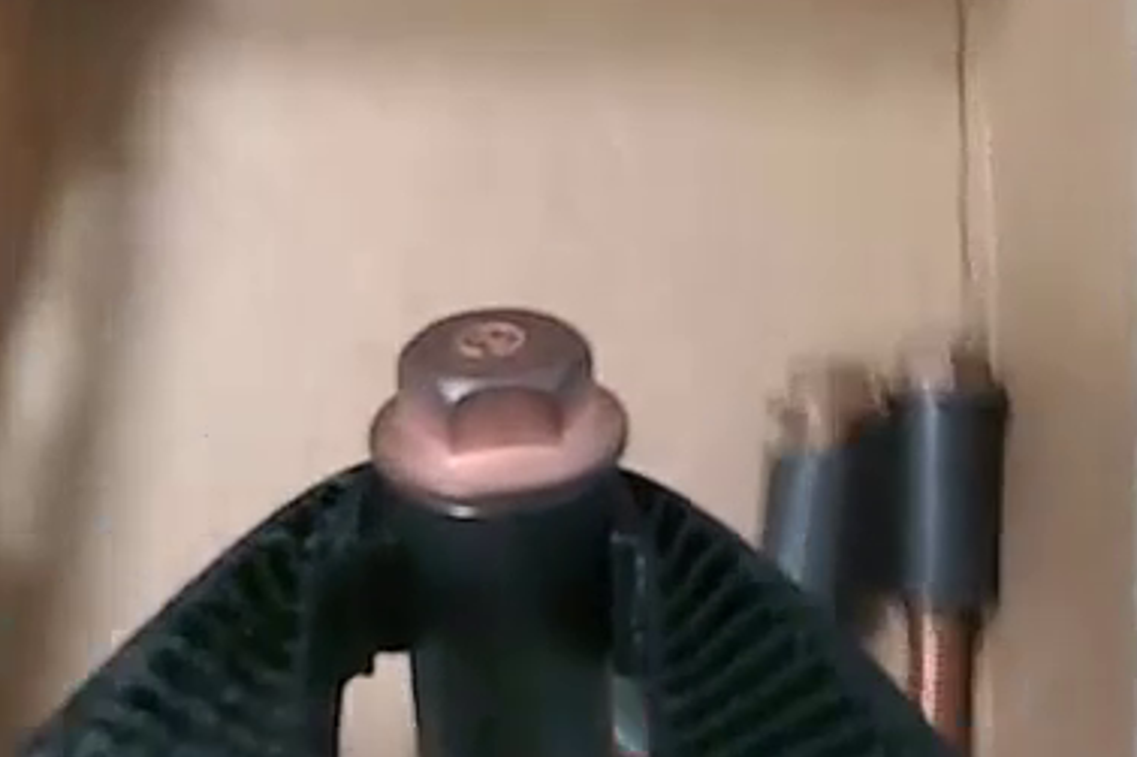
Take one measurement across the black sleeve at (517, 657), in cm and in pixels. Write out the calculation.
Actual size ≈ 1.8 cm
Opposite edges: (411, 662), (610, 654)
Size in the image = sqrt((610 - 411)^2 + (662 - 654)^2) = 199 px
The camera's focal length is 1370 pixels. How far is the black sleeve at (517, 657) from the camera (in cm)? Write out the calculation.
Depth = focal length * actual size / size in the image = 1370 * 1.8 / 199 = 12.4 cm
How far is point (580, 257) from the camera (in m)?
0.239
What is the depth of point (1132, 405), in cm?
19.4
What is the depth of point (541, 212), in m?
0.241
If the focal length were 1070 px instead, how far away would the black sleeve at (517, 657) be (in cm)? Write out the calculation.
Depth = focal length * actual size / size in the image = 1070 * 1.8 / 199 = 9.7 cm
